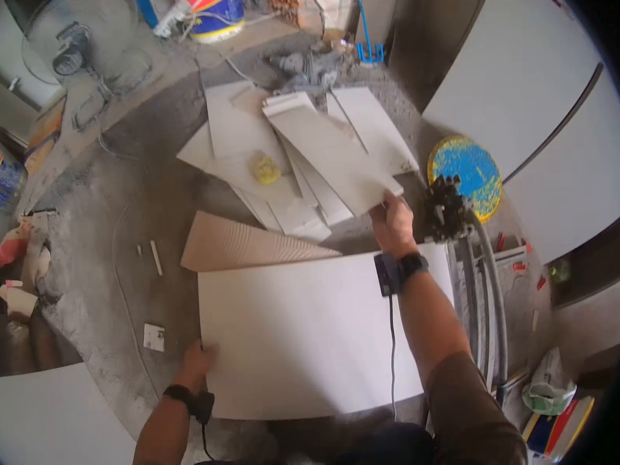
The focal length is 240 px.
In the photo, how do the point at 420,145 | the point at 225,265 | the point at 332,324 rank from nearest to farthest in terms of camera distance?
the point at 332,324 < the point at 225,265 < the point at 420,145

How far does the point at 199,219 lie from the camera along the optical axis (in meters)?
0.565

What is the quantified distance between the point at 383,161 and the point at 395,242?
0.361 meters

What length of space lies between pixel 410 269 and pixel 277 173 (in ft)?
1.318

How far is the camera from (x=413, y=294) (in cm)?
32.8

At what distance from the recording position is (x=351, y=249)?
619 mm

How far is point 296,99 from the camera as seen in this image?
675mm

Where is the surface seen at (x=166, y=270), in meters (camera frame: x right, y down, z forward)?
(-0.383, 0.105, 0.554)

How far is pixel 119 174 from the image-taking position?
2.021 ft

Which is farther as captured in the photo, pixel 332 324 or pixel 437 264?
pixel 437 264

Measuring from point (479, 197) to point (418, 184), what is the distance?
21.9cm

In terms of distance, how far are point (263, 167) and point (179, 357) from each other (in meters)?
0.537

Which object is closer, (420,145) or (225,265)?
(225,265)

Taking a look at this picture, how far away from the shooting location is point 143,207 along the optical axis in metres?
0.596

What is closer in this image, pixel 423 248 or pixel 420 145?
pixel 423 248

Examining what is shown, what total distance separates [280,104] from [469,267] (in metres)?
0.690

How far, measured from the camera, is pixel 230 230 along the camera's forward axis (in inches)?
22.47

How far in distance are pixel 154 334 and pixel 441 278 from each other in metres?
0.772

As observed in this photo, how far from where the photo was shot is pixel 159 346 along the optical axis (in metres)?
0.482

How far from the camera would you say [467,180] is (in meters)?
0.636

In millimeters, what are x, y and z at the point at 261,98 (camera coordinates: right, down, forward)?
(-145, -430, 668)

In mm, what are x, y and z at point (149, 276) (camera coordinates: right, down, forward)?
(-437, 125, 540)

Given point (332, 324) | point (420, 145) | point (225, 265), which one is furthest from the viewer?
point (420, 145)
